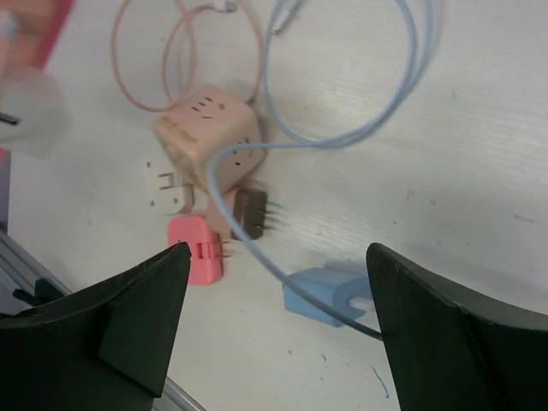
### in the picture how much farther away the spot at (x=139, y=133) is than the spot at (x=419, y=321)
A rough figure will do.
about 27 centimeters

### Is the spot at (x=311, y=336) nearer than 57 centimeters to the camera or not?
yes

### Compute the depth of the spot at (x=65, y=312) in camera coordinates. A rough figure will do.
about 7 centimeters

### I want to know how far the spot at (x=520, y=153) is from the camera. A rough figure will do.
about 19 centimeters

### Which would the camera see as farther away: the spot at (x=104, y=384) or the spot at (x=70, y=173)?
the spot at (x=70, y=173)

